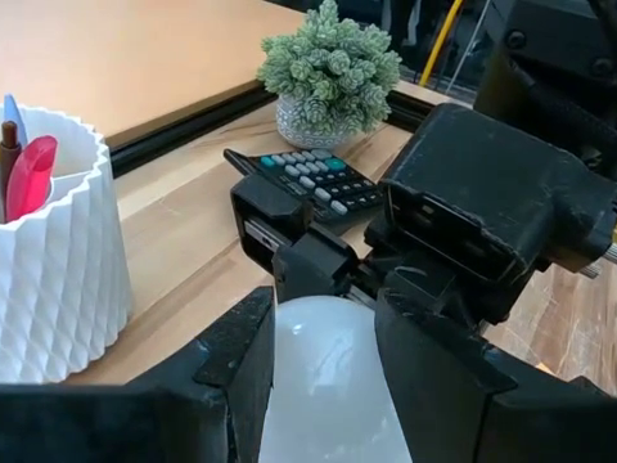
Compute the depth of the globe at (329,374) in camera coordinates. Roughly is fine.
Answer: 11 centimetres
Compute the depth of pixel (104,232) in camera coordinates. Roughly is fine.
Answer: 20 centimetres
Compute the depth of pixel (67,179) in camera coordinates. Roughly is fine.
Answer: 20 centimetres
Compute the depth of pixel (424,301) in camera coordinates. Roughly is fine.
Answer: 14 centimetres
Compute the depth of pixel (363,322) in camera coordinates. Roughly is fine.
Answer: 12 centimetres
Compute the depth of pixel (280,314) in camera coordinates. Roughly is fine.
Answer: 12 centimetres
